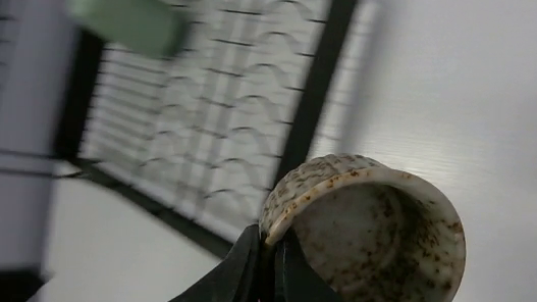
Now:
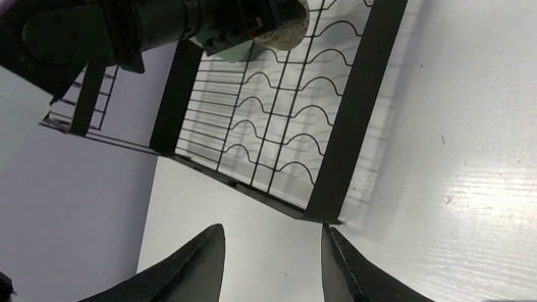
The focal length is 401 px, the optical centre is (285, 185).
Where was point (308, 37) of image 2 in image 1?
[241, 44]
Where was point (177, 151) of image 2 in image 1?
[81, 155]
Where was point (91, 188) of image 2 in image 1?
out of view
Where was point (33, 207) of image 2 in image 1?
out of view
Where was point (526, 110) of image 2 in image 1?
[478, 162]
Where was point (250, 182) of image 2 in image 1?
[176, 203]
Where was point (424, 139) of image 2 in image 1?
hidden
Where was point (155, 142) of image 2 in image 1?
[56, 147]
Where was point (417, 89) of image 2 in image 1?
[364, 121]
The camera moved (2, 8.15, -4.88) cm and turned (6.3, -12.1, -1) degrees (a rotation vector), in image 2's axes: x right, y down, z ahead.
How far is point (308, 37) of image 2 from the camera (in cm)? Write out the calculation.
Same point in image 1: (241, 44)
Lens distortion: small
Without the rotation = (241, 44) rotated by (-6.3, 12.1, 1) degrees = (328, 92)
Shift in y = 92 − 37 = 55 px
Pixels from centre = 92 − 185 = -93 px
Depth = (focal length × move down − pixels from centre × move ahead) ÷ shift = (401 × 8.15 − (-93) × (-4.88)) ÷ 55 = (3268.15 − 453.84) ÷ 55 = 2814.31 ÷ 55 = 51.2 cm
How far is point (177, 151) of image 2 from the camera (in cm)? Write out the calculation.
Same point in image 1: (81, 155)
Lens distortion: small
Without the rotation = (81, 155) rotated by (-6.3, 12.1, 1) degrees = (179, 197)
Shift in y = 197 − 151 = 46 px
Pixels from centre = 197 − 185 = 12 px
Depth = (focal length × move down − pixels from centre × move ahead) ÷ shift = (401 × 8.15 − 12 × (-4.88)) ÷ 46 = (3268.15 − (-58.56)) ÷ 46 = 3326.71 ÷ 46 = 72.3 cm
